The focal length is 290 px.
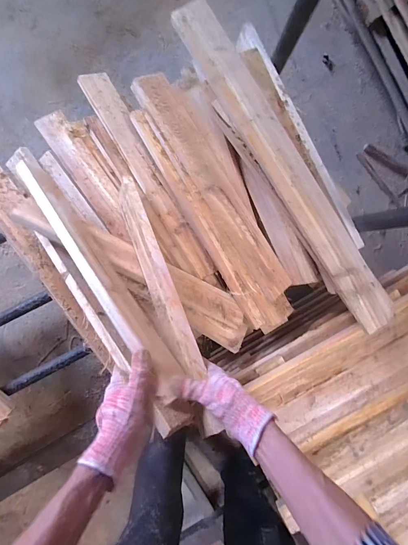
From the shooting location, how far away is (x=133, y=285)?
57.5cm

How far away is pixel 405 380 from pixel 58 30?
53.49 inches

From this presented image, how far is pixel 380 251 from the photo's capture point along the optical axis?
3.373ft

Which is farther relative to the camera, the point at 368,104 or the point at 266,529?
the point at 368,104

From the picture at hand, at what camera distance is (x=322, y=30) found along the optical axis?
95.3 centimetres

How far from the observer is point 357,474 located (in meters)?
0.605

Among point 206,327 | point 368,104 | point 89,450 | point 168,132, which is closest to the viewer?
point 89,450

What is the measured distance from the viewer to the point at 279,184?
50.0 centimetres

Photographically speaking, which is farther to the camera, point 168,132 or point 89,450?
point 168,132

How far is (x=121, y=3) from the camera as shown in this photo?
0.920m

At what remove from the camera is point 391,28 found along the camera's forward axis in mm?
853

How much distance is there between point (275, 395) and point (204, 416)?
0.201 meters

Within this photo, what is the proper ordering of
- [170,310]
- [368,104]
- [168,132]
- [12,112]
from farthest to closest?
[368,104] → [12,112] → [168,132] → [170,310]

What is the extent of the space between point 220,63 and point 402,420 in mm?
770

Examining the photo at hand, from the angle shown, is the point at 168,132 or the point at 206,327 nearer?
the point at 168,132

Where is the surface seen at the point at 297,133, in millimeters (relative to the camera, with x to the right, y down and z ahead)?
(182, -269, 557)

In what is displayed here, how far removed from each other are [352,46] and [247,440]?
1248mm

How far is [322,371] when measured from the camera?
0.588 meters

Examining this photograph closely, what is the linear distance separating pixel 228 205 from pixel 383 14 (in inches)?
33.61

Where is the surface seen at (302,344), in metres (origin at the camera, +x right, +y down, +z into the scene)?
(0.210, 0.151, 0.620)

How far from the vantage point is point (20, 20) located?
3.008 feet

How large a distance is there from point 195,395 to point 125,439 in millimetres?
100

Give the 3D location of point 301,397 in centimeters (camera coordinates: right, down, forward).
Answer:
(19.5, 24.7, 58.8)
